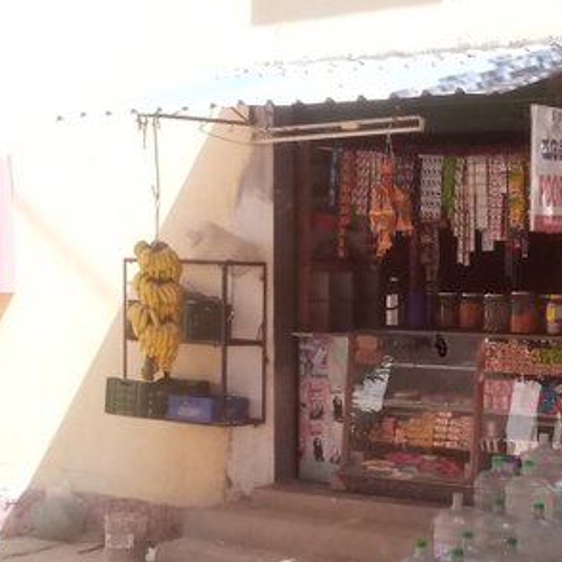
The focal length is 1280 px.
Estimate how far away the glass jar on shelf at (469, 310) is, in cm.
885.9
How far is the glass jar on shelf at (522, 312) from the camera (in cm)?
842.2
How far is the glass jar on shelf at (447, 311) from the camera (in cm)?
900.8
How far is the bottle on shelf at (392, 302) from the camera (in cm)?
922.7
